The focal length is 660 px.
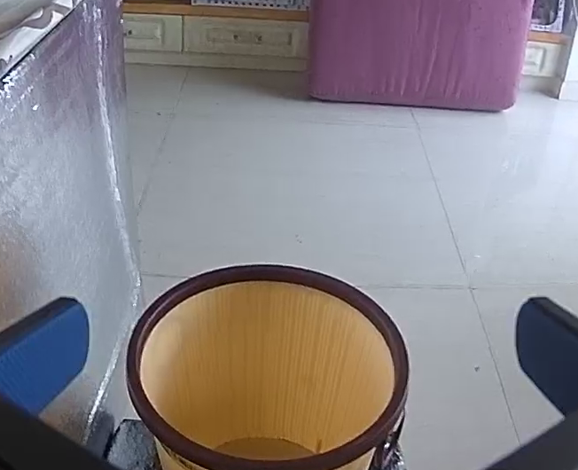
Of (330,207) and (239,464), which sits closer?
(239,464)

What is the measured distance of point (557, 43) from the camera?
2.245 meters

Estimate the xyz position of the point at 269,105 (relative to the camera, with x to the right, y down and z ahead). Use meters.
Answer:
(-0.066, -0.419, 2.128)

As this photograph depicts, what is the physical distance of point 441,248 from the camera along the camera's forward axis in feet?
5.136

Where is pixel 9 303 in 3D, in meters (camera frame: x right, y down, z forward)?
(-0.220, 0.059, 0.490)

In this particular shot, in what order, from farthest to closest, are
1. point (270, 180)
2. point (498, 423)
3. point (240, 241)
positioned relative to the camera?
point (270, 180) → point (240, 241) → point (498, 423)

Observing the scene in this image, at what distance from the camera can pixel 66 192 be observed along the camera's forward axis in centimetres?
60.4

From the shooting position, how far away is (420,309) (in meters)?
1.386

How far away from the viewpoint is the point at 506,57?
2.061 m

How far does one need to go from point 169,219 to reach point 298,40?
999 mm

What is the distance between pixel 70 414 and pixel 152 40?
189.9cm

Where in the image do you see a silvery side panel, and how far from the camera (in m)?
(9, 161), 0.470 m

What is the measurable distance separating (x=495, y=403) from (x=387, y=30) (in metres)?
1.282

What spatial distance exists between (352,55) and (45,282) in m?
1.677

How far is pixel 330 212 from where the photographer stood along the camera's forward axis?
1.659m

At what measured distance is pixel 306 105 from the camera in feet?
7.099

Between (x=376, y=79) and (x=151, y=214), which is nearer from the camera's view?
(x=151, y=214)

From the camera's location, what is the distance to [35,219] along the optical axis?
1.754ft
